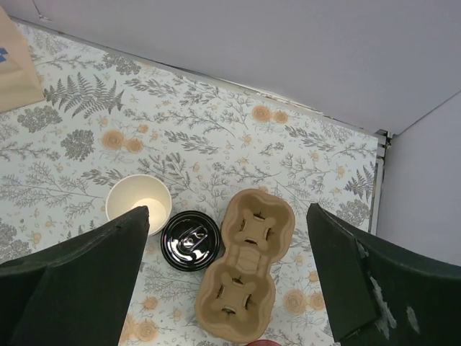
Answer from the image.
Query: Give your best guess for how wide the round black lid is.
A: 4.8 centimetres
B: 9.0 centimetres
Result: B
Query: how far is it the round black lid at (191,239) to the paper cup at (137,190)
A: 11.1 centimetres
B: 7.1 centimetres
Result: A
